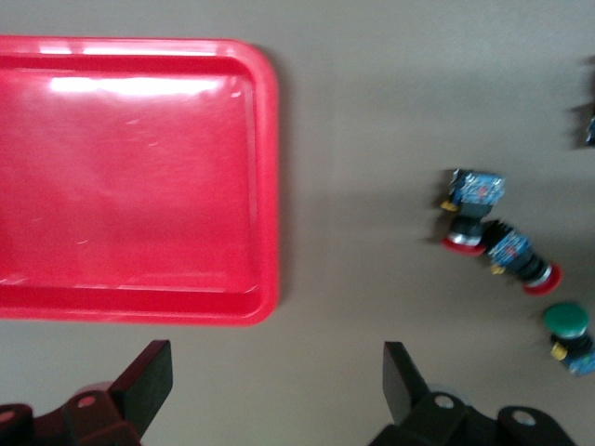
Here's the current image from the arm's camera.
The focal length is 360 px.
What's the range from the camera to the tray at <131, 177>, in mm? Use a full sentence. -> In this image, the depth of the tray at <131, 177> is roughly 342mm.
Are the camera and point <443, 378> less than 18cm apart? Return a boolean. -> False
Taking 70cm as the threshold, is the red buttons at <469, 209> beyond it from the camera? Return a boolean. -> False
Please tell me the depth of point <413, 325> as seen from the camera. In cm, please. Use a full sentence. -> Point <413, 325> lies at roughly 40.5cm from the camera.
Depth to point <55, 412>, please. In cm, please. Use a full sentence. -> The camera is separated from point <55, 412> by 10.9cm.
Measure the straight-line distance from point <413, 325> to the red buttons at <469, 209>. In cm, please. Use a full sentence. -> In the real scene, point <413, 325> and the red buttons at <469, 209> are separated by 15.4cm, point to point.
